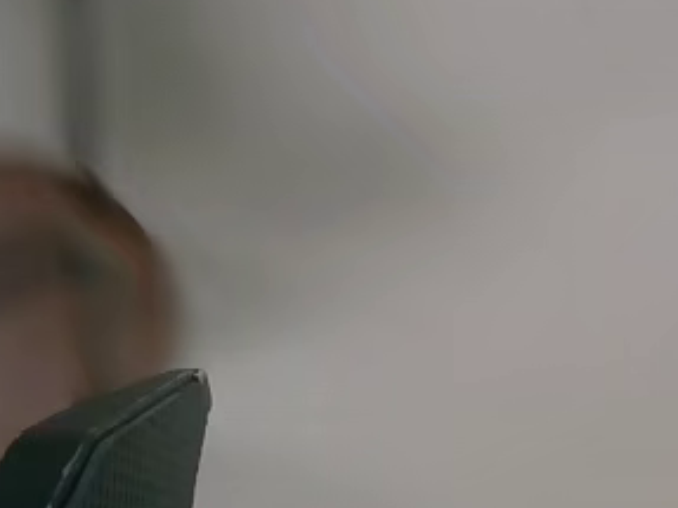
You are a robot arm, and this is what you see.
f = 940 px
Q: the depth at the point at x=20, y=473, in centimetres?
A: Around 7.3 centimetres.
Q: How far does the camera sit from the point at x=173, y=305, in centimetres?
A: Around 27.7 centimetres.
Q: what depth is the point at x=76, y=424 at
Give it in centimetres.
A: Around 8.0 centimetres.
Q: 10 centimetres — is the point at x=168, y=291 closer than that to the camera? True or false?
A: False.
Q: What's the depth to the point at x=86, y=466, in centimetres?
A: Around 7.3 centimetres.
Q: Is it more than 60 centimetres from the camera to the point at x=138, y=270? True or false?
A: False.
